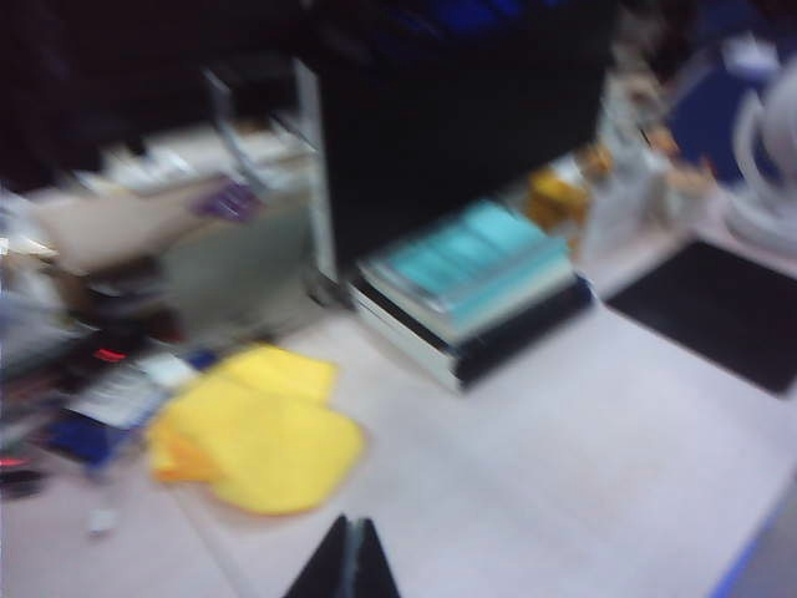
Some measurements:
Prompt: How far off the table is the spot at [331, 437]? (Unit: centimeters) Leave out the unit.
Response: 2.3

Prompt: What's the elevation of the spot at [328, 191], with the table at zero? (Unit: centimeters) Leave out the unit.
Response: 28.2

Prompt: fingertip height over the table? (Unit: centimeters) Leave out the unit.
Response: 42.9

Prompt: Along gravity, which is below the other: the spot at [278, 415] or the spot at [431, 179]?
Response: spot at [278, 415]

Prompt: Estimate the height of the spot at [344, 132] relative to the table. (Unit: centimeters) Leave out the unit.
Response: 33.4

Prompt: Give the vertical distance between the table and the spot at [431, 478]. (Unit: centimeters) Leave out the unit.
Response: 0.0

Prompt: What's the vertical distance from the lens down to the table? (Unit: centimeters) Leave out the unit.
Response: 51.6

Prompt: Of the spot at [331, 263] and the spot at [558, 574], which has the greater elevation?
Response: spot at [331, 263]

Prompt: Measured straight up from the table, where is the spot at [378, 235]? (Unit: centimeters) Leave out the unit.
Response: 21.0

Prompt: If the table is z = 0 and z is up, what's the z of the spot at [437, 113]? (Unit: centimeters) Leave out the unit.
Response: 32.6

